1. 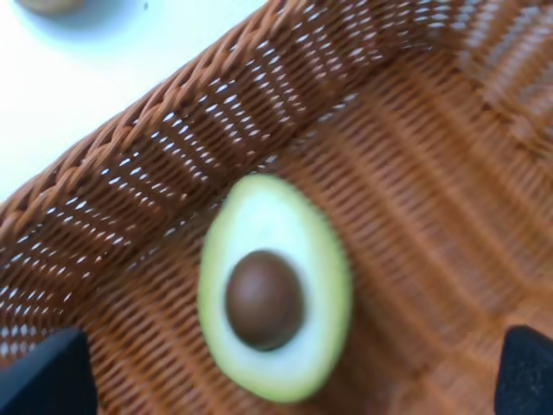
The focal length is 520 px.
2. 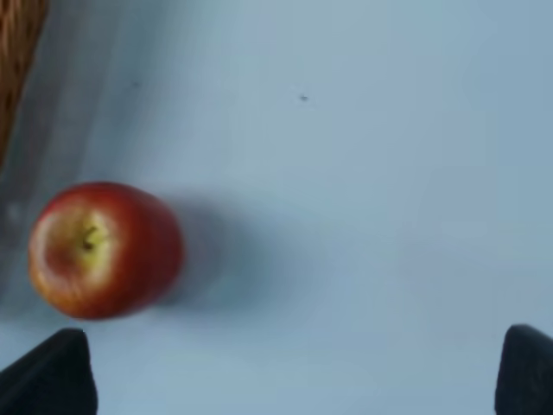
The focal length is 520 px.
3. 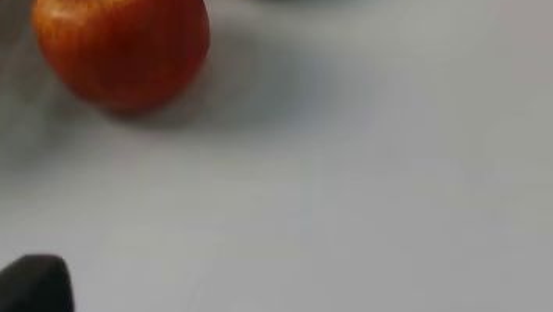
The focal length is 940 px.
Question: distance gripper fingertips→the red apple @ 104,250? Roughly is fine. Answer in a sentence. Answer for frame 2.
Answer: The red apple @ 104,250 sits 178 mm from the gripper's fingertips.

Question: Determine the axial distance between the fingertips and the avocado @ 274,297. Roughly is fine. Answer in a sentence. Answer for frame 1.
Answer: The axial distance from the jaws to the avocado @ 274,297 is 60 mm.

